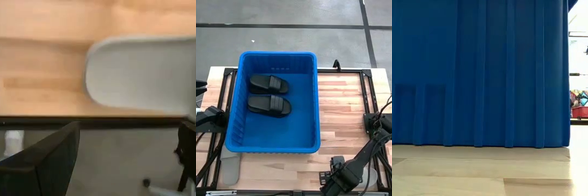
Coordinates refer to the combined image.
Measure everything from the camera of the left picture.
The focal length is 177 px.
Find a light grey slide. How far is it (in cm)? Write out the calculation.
Location: (155, 73)
Edge pixels: (185, 37), (185, 115)
Apparent size = 115 - 37 = 78 px
True size ≈ 10.6 cm
Distance from the camera = focal length × true size / apparent size = 177 × 10.6 / 78 = 24.1 cm
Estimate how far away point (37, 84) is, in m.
0.217
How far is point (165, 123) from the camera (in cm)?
25.5
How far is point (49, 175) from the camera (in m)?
0.067
